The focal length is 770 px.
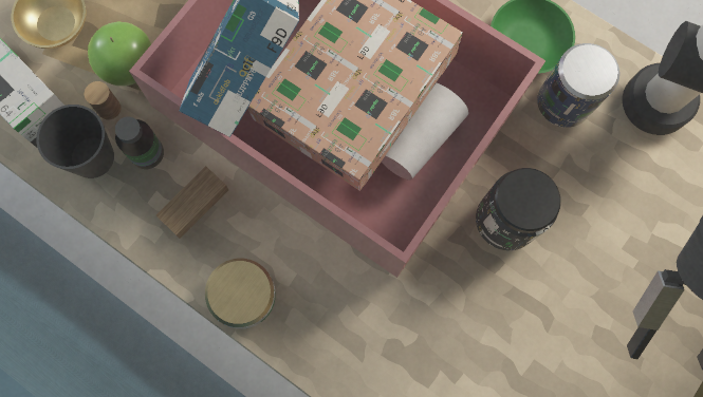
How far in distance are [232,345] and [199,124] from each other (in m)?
1.065

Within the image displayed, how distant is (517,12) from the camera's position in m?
1.063

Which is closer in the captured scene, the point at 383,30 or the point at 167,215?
the point at 383,30

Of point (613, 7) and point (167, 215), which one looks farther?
point (613, 7)

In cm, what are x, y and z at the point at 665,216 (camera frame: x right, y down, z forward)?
(40.6, 2.4, 101.2)

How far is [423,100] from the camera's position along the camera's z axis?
37.35 inches

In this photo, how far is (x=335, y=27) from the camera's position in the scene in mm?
903

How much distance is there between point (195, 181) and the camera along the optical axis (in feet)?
3.224

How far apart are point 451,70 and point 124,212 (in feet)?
1.563

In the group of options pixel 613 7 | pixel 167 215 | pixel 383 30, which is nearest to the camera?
pixel 383 30

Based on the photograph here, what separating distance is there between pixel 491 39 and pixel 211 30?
37.0 cm

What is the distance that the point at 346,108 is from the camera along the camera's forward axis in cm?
88.4

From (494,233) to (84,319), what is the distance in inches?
24.77

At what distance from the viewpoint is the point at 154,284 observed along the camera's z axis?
191.6cm

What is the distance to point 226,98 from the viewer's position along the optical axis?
33.34 inches

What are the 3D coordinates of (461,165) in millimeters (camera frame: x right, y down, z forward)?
(144, -44, 1019)

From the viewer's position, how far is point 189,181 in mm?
1009

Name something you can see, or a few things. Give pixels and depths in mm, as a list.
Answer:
- can (578,84): 935 mm
- bottle (139,143): 935 mm
- jar (518,209): 888 mm
- cylinder (103,100): 973 mm
